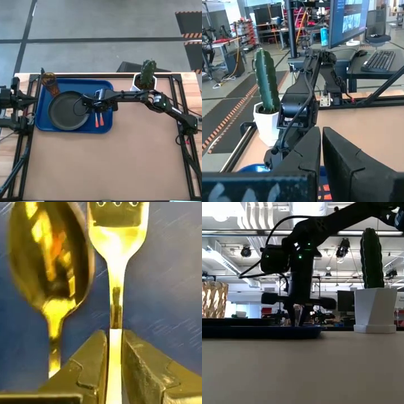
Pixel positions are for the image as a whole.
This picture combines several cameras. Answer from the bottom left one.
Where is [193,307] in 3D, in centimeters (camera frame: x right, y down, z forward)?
(4.5, 0.2, 11.6)

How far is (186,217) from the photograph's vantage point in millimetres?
111

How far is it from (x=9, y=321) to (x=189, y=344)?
0.299 feet

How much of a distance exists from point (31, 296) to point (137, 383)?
0.06m

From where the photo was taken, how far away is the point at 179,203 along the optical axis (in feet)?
0.36

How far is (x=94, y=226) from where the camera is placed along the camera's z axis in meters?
0.10

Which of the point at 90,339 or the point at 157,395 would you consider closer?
the point at 157,395

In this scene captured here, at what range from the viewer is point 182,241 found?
112 millimetres

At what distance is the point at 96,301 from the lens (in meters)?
0.11

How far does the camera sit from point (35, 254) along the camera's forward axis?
0.10m

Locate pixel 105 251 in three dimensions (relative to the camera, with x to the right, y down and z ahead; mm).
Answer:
(2, -22, 103)

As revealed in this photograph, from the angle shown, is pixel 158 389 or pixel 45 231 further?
pixel 45 231

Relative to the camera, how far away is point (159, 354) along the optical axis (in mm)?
81

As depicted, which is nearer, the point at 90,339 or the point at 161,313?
the point at 90,339

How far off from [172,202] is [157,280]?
0.120 feet

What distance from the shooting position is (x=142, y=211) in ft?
0.34
